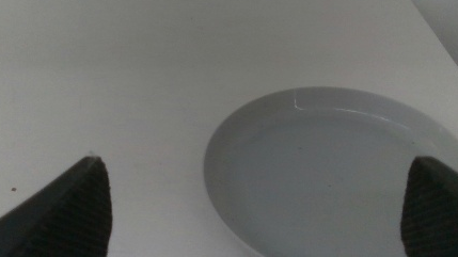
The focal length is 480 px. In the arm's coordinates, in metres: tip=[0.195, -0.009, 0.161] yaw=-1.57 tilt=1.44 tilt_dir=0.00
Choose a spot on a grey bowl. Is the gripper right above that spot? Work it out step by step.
Grey bowl: pixel (344, 161)
Spot straight below the gripper: below the picture
Gap right in the picture ~ 0.075 m
Gap up in the picture ~ 0.194 m
Picture right, in the arm's axes = (cos(yaw), sin(yaw)) = (cos(-1.57), sin(-1.57)) = (0.001, -1.000)
Picture up, in the arm's axes = (-sin(yaw), cos(yaw)) = (1.000, 0.001)
Move = gap right * picture right + gap up * picture up = 0.075 * (0.001, -1.000) + 0.194 * (1.000, 0.001) = (0.194, -0.075) m
Target = tip + move = (0.195, -0.009) + (0.194, -0.075) = (0.389, -0.084) m
Distance to move = sqrt(0.194**2 + (-0.075)**2) = 0.208 m
Lined up (within 0.02 m)? 0.208 >= 0.02, so no
